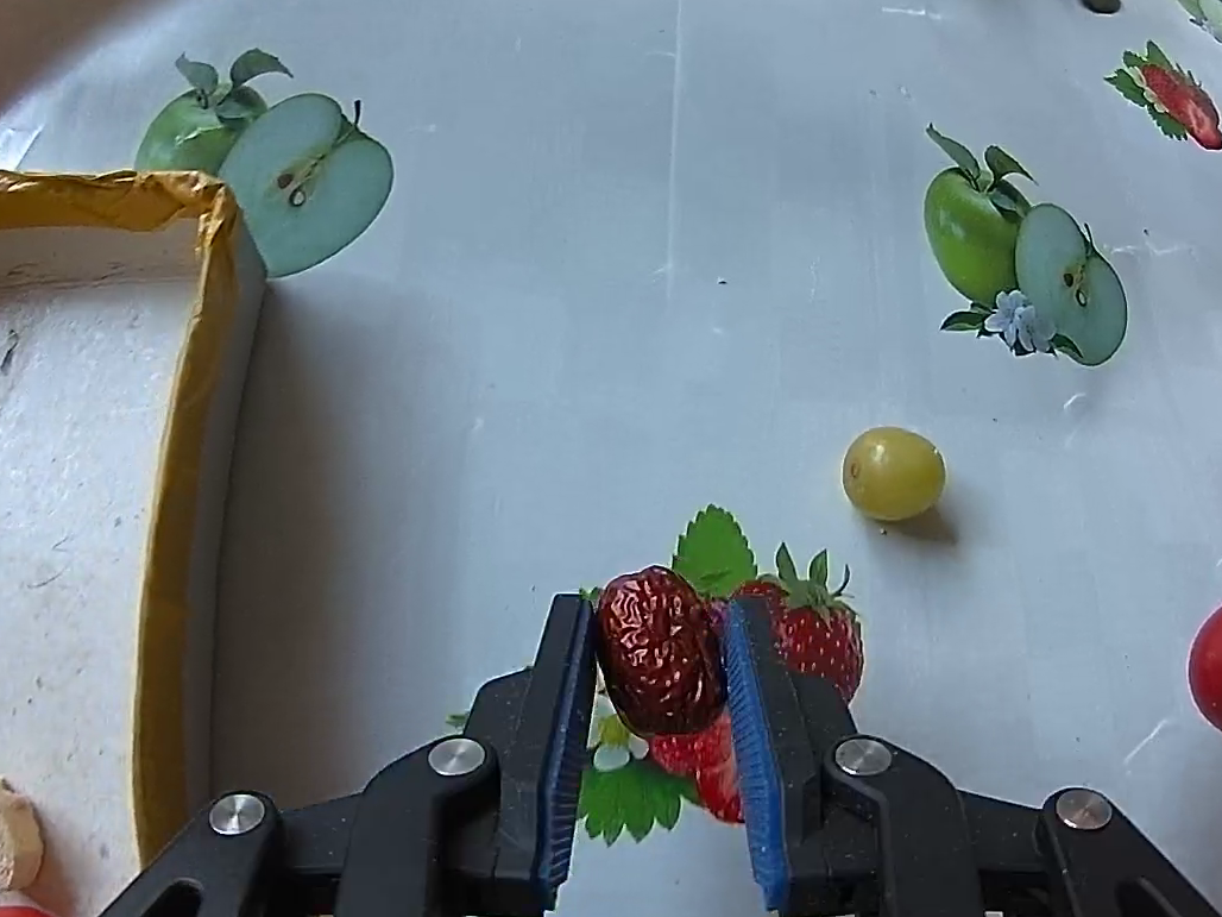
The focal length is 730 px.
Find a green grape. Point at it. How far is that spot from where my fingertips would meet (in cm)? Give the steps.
Where the fingertips would meet: pixel (657, 620), depth ≈ 13.1 cm
Green grape: pixel (894, 471), depth ≈ 16.9 cm
Forward = object depth − fingertip depth = 16.9 − 13.1 = 3.8 cm
Right of the fingertips ≈ 5.7 cm
Down from the fingertips ≈ -2.5 cm
Distance = √(forward² + right² + down²) = √(3.8² + 5.7² + (-2.5)²) = 7.3 cm
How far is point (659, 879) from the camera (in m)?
0.139
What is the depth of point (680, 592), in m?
0.116
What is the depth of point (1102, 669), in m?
0.172
